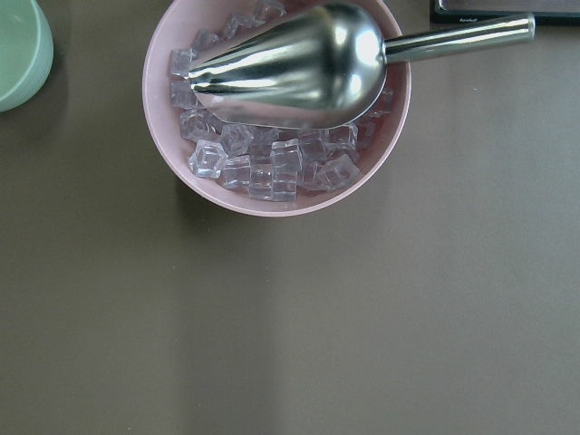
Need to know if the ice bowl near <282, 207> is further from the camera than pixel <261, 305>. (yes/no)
no
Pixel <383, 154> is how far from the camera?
roughly 300 millimeters
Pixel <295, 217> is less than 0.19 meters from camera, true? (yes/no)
no
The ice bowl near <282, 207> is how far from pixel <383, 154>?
roughly 85 millimeters
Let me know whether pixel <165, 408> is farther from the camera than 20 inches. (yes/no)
no
